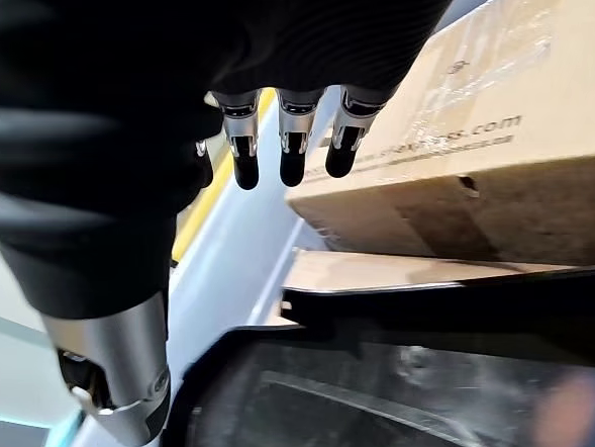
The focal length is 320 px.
### Range to point [412, 158], in cm?
21.2 cm

### what is distance of point [41, 247] to the camera
(in cm)
4.9 cm

### distance from point [376, 48] to point [41, 247], in cm?
7.6 cm

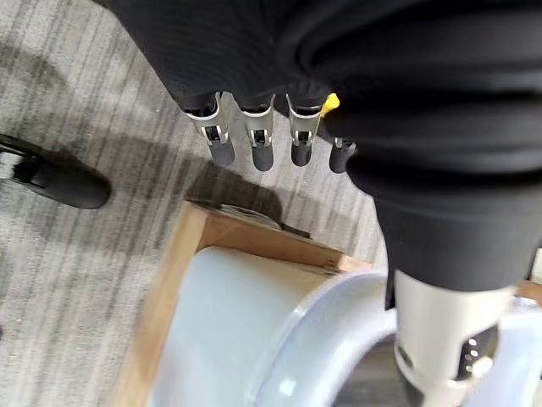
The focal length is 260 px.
### Range to point [74, 394], in cm?
48.3 cm

### what is distance of point [351, 199] to the camera
(in cm)
78.2 cm

### distance from point [35, 16] to point [87, 150], in cm?
21.7 cm

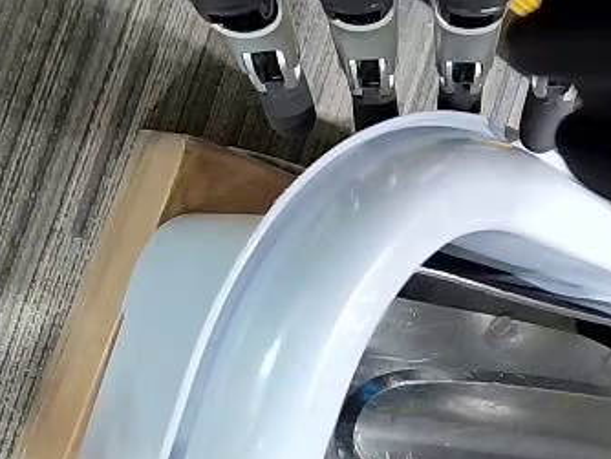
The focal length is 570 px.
### Range to point [66, 209], in cm?
54.8 cm

### what is distance of point [573, 397] to the camera
(in cm)
24.6 cm

### distance from point [465, 410] to point [52, 189], in cm?
43.4 cm

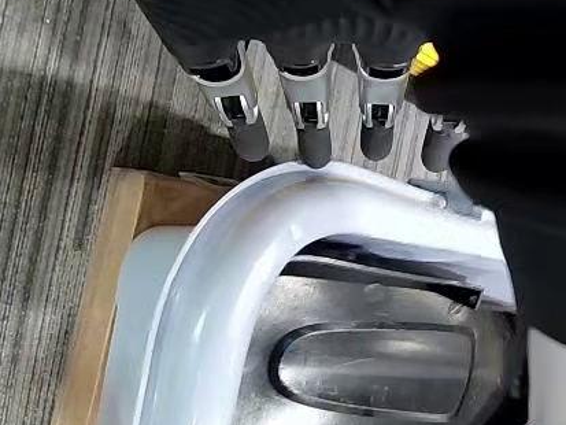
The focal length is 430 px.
### Range to point [108, 87], in cm?
57.0 cm

### what is distance of point [222, 413] to the camera
(in cm)
13.3 cm

### distance from point [108, 87] to point [59, 92], in cm?
5.3 cm

